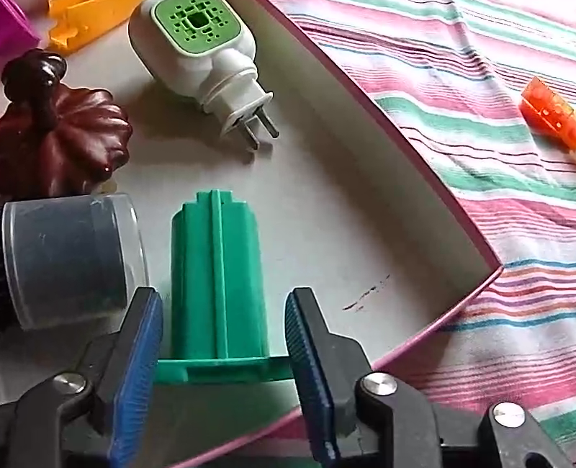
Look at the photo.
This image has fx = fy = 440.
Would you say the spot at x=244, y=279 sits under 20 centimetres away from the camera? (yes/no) yes
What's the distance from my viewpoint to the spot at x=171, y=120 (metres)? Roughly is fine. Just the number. 0.21
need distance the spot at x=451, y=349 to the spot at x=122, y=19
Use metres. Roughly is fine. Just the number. 0.26
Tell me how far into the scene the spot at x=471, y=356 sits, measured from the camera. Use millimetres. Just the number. 169
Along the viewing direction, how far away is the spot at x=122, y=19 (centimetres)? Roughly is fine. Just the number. 24
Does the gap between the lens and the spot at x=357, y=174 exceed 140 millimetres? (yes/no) yes
